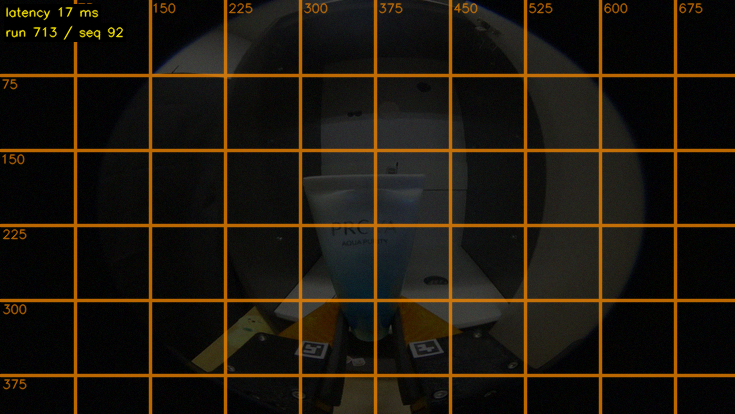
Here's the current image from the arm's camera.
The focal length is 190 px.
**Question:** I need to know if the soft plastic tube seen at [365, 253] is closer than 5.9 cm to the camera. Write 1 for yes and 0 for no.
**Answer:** 0

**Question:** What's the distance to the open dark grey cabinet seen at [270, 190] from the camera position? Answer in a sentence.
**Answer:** I'd say 24.1 cm.

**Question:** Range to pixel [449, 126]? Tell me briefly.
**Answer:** Estimated at 37.3 cm.

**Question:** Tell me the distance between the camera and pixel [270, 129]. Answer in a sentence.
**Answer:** It's roughly 22.3 cm from the lens.

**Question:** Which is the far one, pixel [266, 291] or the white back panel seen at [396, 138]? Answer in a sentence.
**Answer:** The white back panel seen at [396, 138], it's more distant.

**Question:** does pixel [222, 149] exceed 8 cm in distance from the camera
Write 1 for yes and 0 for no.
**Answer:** 1

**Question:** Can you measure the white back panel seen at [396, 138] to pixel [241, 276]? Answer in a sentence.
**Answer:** It comes to 42.0 cm.

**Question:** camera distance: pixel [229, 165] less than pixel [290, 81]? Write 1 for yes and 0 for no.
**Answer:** 1

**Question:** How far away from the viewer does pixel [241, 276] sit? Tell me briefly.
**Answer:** Somewhere near 17.8 cm.

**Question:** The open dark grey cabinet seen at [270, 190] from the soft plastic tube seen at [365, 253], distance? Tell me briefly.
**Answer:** Estimated: 22.5 cm.

